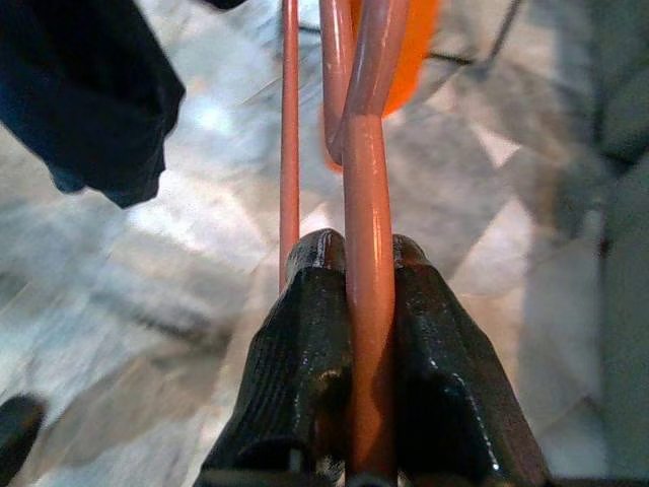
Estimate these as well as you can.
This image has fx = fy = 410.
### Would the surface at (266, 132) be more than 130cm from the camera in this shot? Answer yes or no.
no

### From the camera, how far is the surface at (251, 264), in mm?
about 776mm

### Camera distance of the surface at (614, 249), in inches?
about 33in

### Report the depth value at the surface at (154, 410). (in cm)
about 65cm

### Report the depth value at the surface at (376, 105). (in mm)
about 78mm

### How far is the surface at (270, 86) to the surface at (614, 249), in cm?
about 82cm

